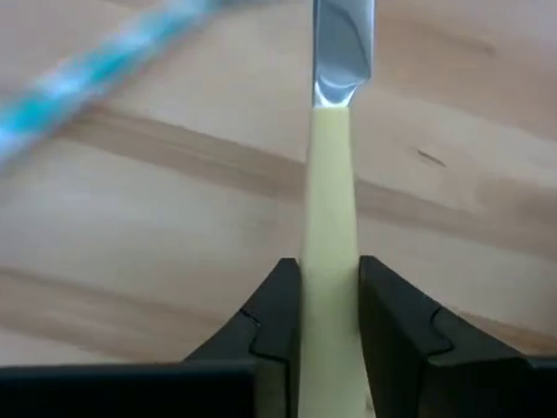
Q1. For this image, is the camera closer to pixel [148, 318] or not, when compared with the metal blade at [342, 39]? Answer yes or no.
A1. No.

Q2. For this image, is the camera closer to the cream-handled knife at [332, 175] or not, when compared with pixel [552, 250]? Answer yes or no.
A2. Yes.

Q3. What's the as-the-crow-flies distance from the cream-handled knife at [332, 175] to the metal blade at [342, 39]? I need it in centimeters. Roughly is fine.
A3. 4cm.

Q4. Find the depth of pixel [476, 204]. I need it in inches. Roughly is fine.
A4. 7in.

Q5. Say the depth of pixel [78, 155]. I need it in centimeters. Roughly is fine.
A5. 17cm.

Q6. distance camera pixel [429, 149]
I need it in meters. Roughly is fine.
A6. 0.18m.

